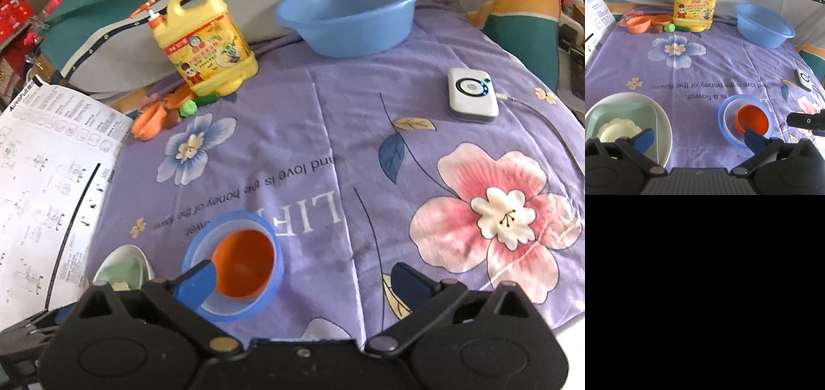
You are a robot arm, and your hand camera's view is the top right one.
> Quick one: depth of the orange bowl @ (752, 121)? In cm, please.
25.5 cm.
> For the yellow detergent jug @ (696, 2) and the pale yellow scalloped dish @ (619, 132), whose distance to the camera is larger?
The yellow detergent jug.
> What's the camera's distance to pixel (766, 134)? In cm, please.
21.9 cm.
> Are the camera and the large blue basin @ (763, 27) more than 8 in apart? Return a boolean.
True
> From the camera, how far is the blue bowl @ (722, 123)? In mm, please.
216 mm.
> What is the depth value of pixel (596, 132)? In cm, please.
19.6 cm.
